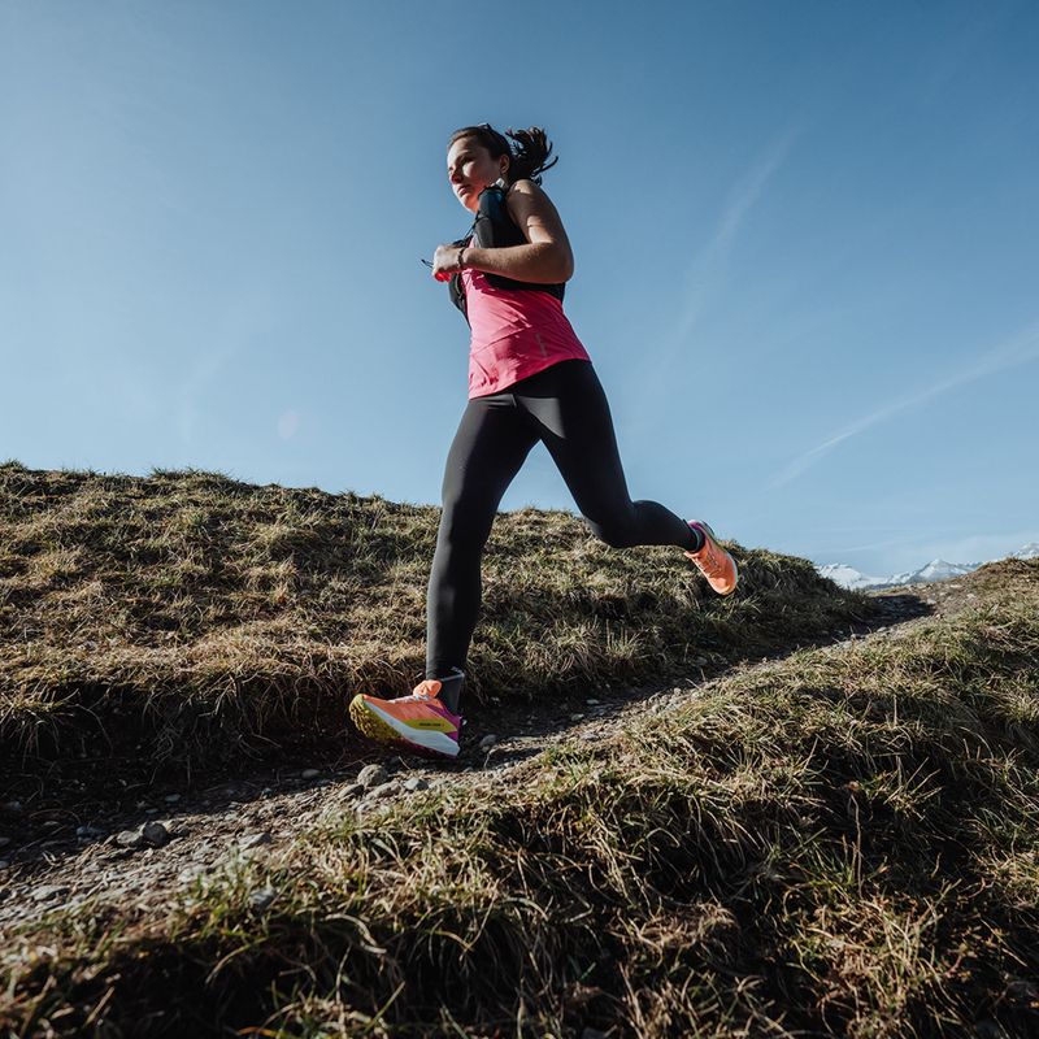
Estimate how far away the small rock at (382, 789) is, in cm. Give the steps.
Edges: (365, 797), (401, 784)
True size ≈ 15.7 cm
Size in pixels = √((401 − 365)² + (797 − 784)²) = 38 px
Focal length ≈ 630 px
Distance = focal length × true size / size in pixels = 630 × 15.7 / 38 = 260.3 cm
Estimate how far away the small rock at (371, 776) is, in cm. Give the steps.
Edges: (357, 777), (388, 777)
True size ≈ 14.3 cm
Size in pixels = 388 − 357 = 31 px
Distance = focal length × true size / size in pixels = 630 × 14.3 / 31 = 290.6 cm
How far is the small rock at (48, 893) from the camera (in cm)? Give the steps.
Edges: (32, 894), (68, 890)
True size ≈ 12.0 cm
Size in pixels = √((68 − 32)² + (894 − 890)²) = 36 px
Distance = focal length × true size / size in pixels = 630 × 12.0 / 36 = 210.0 cm
